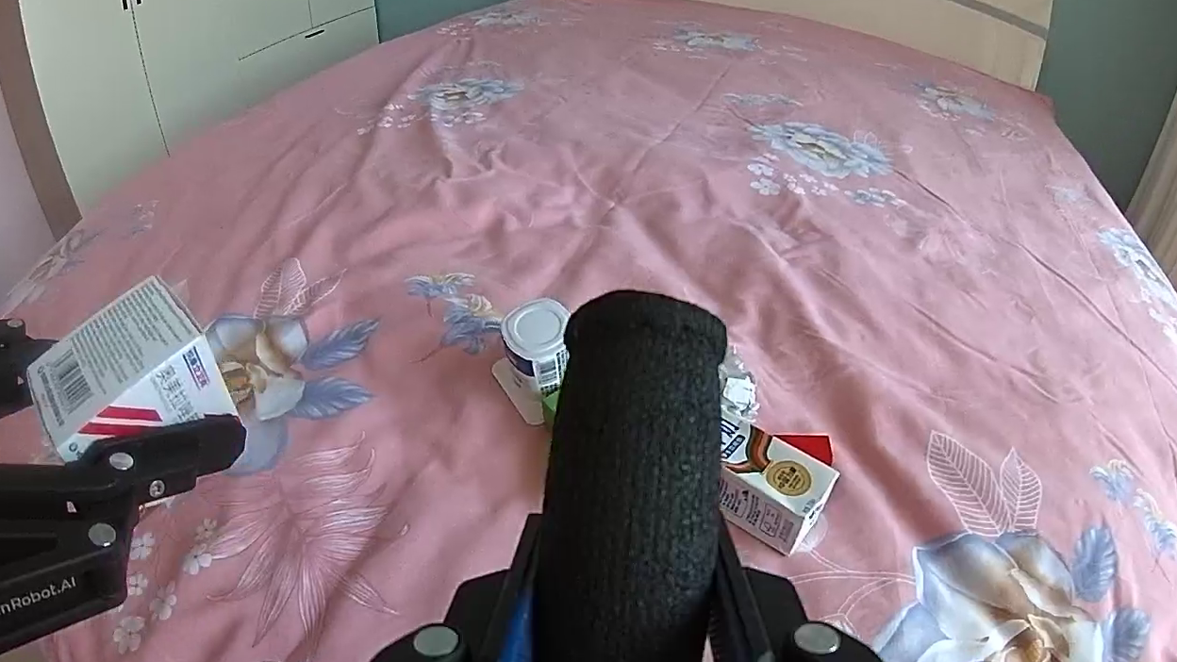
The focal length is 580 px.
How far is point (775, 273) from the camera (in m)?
0.524
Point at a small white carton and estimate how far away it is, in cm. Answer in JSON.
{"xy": [134, 368], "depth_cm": 11.2}
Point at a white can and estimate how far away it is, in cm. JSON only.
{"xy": [537, 325], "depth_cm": 37.4}
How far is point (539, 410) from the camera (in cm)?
40.1
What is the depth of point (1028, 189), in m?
0.784
